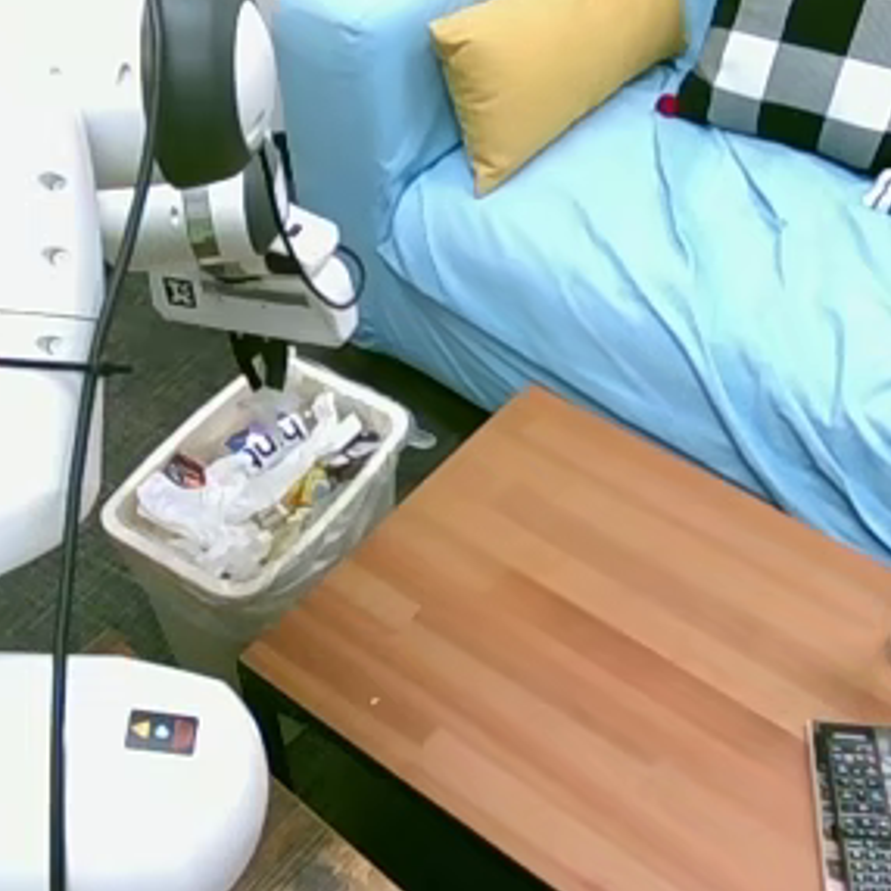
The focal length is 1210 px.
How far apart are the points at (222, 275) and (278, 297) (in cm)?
5.7
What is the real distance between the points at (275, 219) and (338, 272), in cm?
14.8
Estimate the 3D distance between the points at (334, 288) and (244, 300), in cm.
9.2
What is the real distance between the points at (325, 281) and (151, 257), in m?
0.18
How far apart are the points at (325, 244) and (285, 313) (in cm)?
7.8
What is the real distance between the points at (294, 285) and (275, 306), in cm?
4.5
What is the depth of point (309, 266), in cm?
104.5
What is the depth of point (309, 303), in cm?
108.4
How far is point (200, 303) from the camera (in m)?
1.14
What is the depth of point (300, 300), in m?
1.09
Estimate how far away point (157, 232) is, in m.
0.93
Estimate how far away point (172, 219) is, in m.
0.93
